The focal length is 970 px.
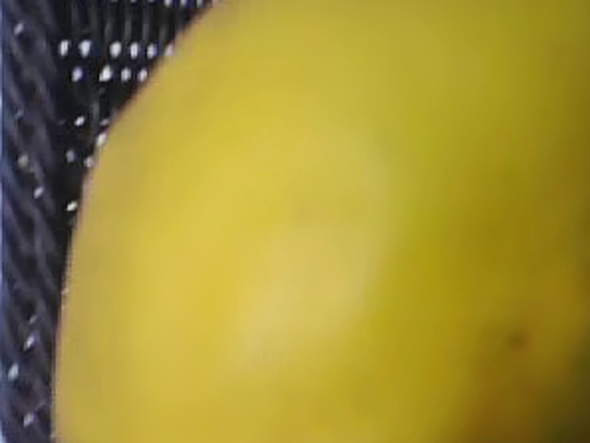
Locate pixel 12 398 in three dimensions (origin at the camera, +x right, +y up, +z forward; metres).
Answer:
(-0.075, -0.047, 0.266)

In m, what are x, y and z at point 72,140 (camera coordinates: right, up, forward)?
(-0.057, 0.021, 0.256)

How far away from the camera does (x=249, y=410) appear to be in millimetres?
76

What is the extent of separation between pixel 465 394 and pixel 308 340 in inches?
0.52

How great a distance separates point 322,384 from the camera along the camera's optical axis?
0.074 metres

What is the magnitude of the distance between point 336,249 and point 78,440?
1.26 inches

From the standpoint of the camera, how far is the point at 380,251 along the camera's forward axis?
0.073 meters

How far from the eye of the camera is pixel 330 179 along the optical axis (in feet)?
0.244

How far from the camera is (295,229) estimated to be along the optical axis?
7.5 cm

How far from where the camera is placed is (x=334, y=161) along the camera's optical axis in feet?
0.244

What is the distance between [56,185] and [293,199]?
0.189 m

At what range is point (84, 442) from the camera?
3.46 inches

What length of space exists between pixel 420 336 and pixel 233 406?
0.051ft

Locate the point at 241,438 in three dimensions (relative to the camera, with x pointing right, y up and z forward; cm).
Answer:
(-0.4, -1.7, 7.7)

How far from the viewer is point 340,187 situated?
0.074 meters

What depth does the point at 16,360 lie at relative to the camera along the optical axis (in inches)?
10.38

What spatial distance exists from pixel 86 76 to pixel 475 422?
0.657ft

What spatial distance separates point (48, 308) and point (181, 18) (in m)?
0.088
